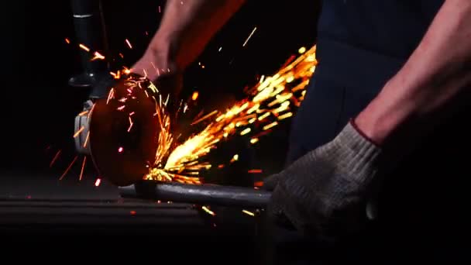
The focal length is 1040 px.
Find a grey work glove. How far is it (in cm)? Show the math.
Pixel: (327, 187)
Edges: (282, 222), (375, 145)
Span in pixels = sqrt((375 - 282)^2 + (222 - 145)^2) = 121 px
Actual span: about 13.1 cm
Distance from the camera = focal length * actual span / span in pixels = 1040 * 13.1 / 121 = 112.6 cm
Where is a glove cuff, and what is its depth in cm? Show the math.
Pixel: (356, 153)
Edges: (343, 128), (369, 180)
Span in pixels = sqrt((369 - 343)^2 + (180 - 128)^2) = 58 px
Actual span: about 6.2 cm
Distance from the camera = focal length * actual span / span in pixels = 1040 * 6.2 / 58 = 111.2 cm
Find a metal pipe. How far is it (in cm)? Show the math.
Pixel: (197, 194)
Edges: (119, 189), (269, 197)
Span in pixels = sqrt((269 - 119)^2 + (197 - 189)^2) = 150 px
Actual span: about 18.3 cm
Distance from the camera = focal length * actual span / span in pixels = 1040 * 18.3 / 150 = 126.9 cm
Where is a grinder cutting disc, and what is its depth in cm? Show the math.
Pixel: (124, 132)
Edges: (118, 185), (130, 76)
Span in pixels = sqrt((130 - 118)^2 + (185 - 76)^2) = 110 px
Actual span: about 14.4 cm
Distance from the camera = focal length * actual span / span in pixels = 1040 * 14.4 / 110 = 136.1 cm
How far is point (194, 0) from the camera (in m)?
1.46
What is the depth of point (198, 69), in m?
1.98
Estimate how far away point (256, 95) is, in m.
1.99
